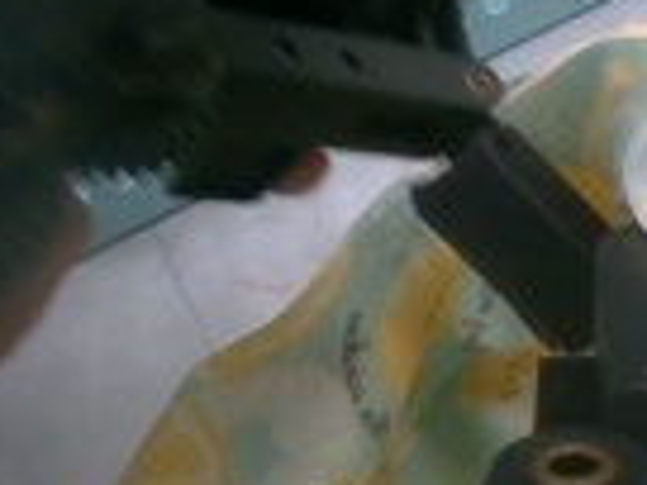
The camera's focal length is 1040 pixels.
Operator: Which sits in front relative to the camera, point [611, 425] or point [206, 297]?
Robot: That's point [611, 425].
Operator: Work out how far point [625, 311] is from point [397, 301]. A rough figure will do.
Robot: About 13 cm, straight-line.
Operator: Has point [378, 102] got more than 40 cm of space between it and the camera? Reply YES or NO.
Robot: NO
